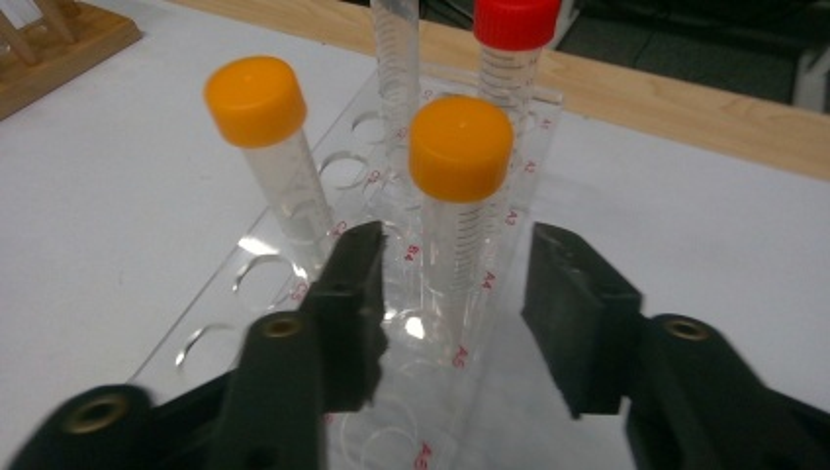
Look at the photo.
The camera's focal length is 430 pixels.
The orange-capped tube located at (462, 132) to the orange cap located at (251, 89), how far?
around 1.9 in

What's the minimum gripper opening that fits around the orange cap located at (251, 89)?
around 0.8 in

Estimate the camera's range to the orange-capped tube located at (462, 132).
around 3.3 in

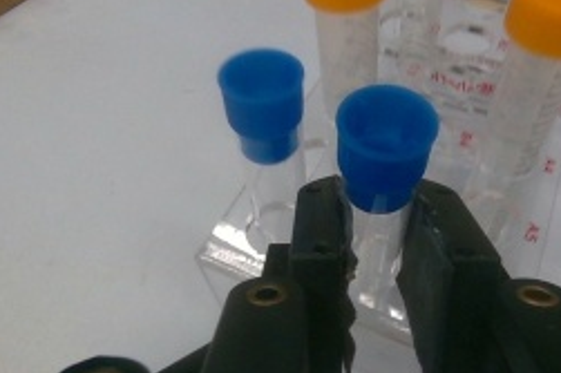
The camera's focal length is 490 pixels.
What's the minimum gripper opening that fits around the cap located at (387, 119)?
around 0.5 in

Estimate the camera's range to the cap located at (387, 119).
around 2.8 in

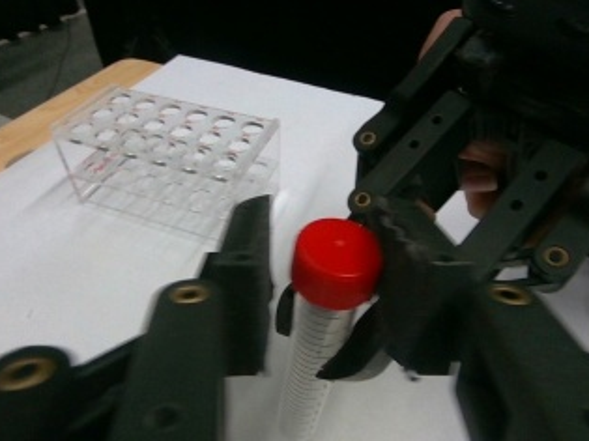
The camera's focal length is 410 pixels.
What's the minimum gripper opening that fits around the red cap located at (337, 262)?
around 0.8 in

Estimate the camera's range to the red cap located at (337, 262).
around 3.6 in

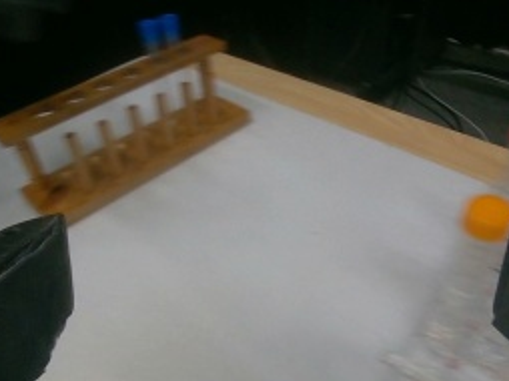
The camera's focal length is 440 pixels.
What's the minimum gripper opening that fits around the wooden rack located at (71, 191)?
around 4.1 in

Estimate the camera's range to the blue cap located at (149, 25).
around 16.0 in

